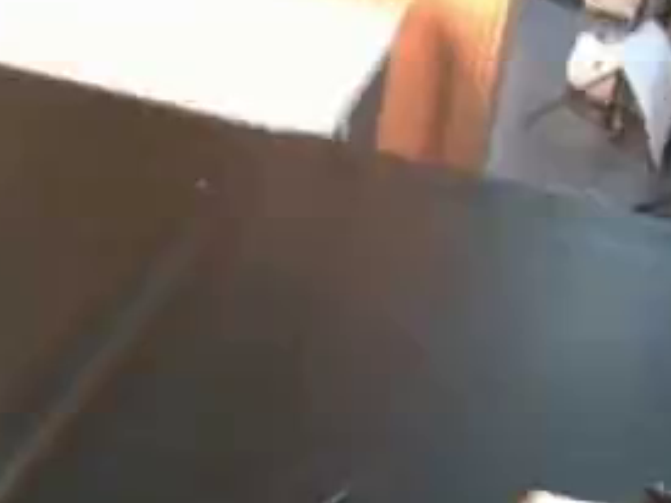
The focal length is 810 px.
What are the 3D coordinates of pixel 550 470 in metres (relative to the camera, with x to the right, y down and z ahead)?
(0.086, 0.088, 0.309)

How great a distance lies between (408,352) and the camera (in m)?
0.373

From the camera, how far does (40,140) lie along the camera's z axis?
0.528m

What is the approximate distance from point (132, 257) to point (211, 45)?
1.246ft

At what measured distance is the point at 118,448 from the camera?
0.978 feet

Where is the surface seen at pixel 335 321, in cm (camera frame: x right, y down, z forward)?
(0.1, 3.4, 38.9)

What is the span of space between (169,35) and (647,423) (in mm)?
570

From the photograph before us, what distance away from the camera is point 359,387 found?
1.128ft

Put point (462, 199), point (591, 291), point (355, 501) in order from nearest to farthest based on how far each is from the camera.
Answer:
point (355, 501)
point (591, 291)
point (462, 199)

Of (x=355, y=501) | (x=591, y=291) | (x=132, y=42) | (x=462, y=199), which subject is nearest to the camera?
(x=355, y=501)

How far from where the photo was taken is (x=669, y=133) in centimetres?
313.8

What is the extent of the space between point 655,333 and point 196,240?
0.823ft

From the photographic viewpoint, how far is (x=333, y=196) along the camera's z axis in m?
0.514

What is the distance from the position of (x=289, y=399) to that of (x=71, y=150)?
262 mm

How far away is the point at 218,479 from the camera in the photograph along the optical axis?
287mm

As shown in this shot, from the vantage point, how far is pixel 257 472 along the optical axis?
293 millimetres

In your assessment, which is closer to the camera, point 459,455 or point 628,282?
point 459,455

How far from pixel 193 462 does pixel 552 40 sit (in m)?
5.085

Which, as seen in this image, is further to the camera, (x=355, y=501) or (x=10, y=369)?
(x=10, y=369)

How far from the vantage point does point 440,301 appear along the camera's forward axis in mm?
418

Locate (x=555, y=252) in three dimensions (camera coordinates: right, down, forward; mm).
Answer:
(136, 1, 487)

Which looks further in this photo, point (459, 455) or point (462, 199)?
point (462, 199)

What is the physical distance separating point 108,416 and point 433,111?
0.851 metres
